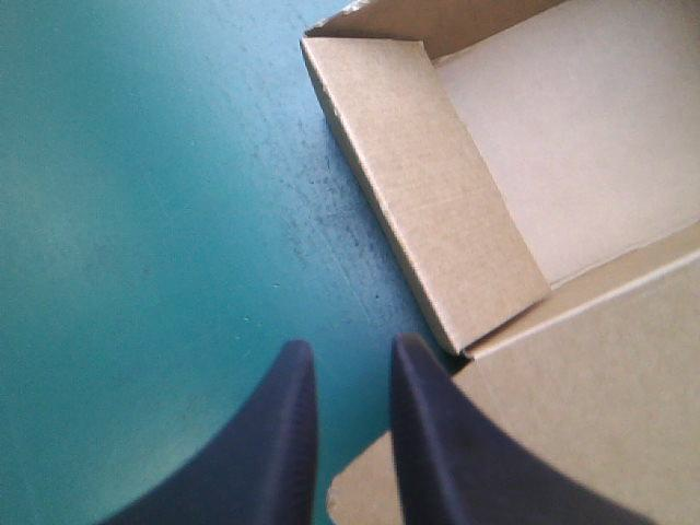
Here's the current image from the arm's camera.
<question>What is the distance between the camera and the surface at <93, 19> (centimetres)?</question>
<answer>Depth: 42.0 cm.</answer>
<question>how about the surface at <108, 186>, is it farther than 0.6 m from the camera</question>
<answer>nope</answer>
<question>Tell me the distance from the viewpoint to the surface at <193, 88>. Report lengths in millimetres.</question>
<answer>That's 403 mm.</answer>
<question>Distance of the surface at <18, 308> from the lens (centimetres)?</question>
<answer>38.5 cm from the camera.</answer>
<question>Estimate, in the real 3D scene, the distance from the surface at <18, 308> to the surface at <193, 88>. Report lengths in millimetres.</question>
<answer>About 200 mm apart.</answer>
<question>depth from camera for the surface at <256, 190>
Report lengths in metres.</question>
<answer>Maybe 0.385 m.</answer>
